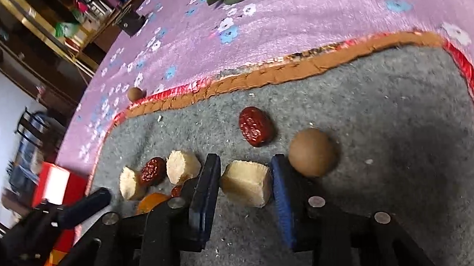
**Question:** If y grows downward from the top of the photo, does the pale chunk have a smaller y than the date?
**Answer:** no

**Question:** If the image is split into two equal columns numbered 0 and 1 from the right, which holds the larger-looking brown fruit at pixel (x=313, y=152), column 0 or column 1?
**Answer:** column 0

**Question:** If you crop this photo from the bottom edge upward, is the pale chunk the last of the two to be cut away, compared with the date?
**Answer:** no

